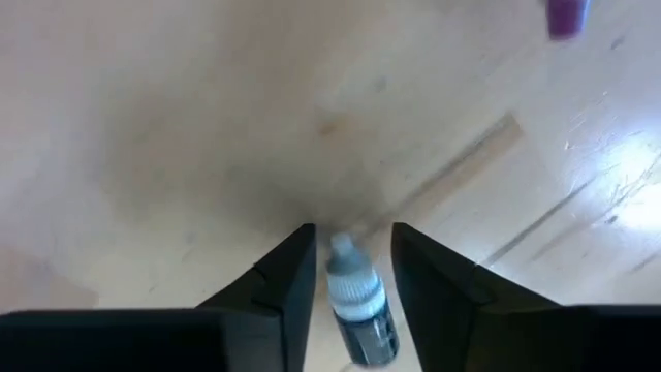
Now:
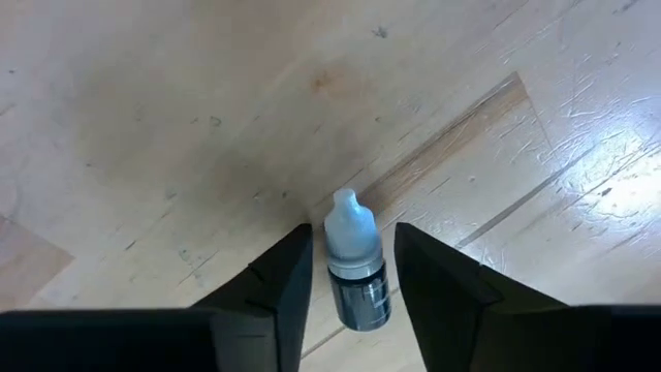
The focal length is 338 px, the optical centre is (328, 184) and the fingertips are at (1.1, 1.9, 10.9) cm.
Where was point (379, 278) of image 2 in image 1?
[383, 316]
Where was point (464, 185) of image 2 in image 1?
[469, 218]
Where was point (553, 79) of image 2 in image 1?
[546, 117]
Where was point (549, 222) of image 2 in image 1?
[558, 251]
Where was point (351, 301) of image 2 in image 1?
[358, 337]
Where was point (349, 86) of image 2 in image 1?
[353, 132]
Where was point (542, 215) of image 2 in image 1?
[550, 245]
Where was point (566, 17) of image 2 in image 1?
[554, 61]
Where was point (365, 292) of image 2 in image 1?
[371, 332]
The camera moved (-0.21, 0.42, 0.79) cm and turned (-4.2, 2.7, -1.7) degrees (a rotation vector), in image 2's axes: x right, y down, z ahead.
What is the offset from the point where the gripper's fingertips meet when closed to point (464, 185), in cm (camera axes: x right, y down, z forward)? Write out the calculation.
In image 1: (469, 218)
Lens distortion: small, but the shift is too small to rely on once the turn is undone
Depth: about 11.4 cm
Right of the camera = (x - centre x) * depth / focal length = (464 - 328) * 11.4 / 338 = 4.6 cm
Down from the camera = (y - centre y) * depth / focal length = (185 - 184) * 11.4 / 338 = 0.0 cm
Offset = (right, down, depth) - fingertips = (4.6, 0.0, 11.4) - (1.1, 1.9, 10.9) = (3.5, -1.9, 0.5) cm
If I closed now, would that point be between the fingertips? maybe
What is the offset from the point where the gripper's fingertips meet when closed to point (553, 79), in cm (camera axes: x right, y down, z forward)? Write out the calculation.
In image 1: (546, 117)
Lens distortion: small
Corrected for the turn = (546, 117) rotated by (4.2, -2.7, 1.7) degrees = (530, 99)
Parallax in x = 530 - 553 = -23 px
Pixels from centre = 530 - 328 = 202 px
Depth = (focal length * move right - pixels from centre * move ahead) / parallax = (338 * (-0.21) - 202 * 0.79) / (-23) = (-70.98 - 159.58) / (-23) = -230.56 / (-23) = 10.0 cm
Right of the camera = (x - centre x) * depth / focal length = (553 - 328) * 10.0 / 338 = 6.7 cm
Down from the camera = (y - centre y) * depth / focal length = (79 - 184) * 10.0 / 338 = -3.1 cm
Offset = (right, down, depth) - fingertips = (6.7, -3.1, 10.0) - (1.1, 1.9, 10.9) = (5.6, -5.0, -0.9) cm
If I closed now, would that point be between the fingertips? no
